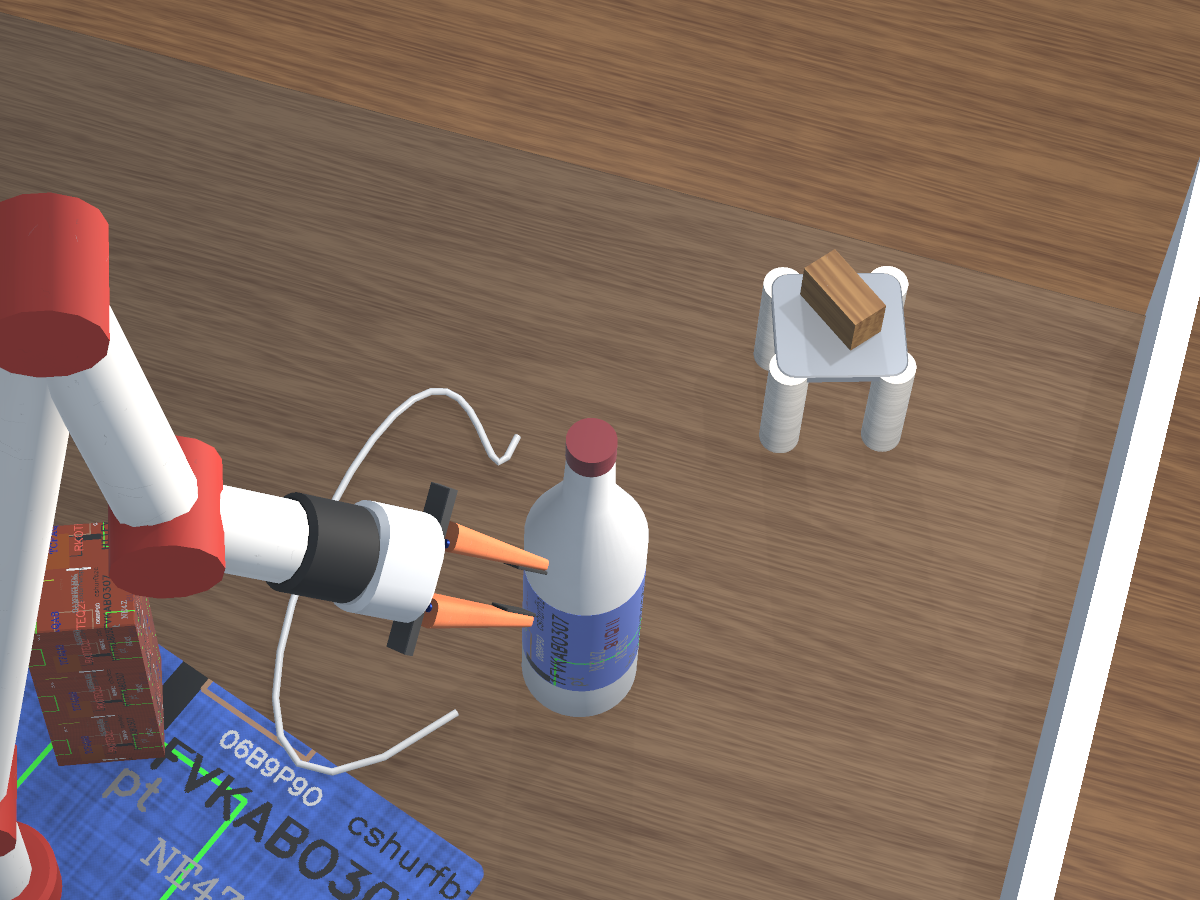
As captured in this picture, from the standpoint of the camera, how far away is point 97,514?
2.108 m

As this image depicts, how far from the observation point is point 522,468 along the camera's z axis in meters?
2.135

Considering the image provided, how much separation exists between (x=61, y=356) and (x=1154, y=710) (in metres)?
1.801

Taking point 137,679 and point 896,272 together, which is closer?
point 137,679

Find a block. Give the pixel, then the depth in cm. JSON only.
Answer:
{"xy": [842, 299], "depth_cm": 206.2}

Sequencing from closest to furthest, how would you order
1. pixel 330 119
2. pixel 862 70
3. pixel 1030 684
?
1. pixel 1030 684
2. pixel 330 119
3. pixel 862 70

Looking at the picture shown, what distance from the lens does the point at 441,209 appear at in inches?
88.08

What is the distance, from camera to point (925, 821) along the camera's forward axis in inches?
79.40

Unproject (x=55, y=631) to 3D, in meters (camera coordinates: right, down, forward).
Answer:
(-0.322, 0.107, 1.847)

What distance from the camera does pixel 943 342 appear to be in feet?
7.202

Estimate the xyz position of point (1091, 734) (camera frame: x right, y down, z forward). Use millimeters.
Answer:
(289, 167, 1834)

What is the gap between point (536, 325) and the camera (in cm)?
219.2

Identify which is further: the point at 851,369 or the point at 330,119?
the point at 330,119

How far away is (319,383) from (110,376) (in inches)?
30.17

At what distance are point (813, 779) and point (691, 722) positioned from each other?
0.289 ft

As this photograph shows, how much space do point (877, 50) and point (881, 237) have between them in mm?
239

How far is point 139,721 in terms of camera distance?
196.8 centimetres

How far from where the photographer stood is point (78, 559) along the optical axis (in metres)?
1.870
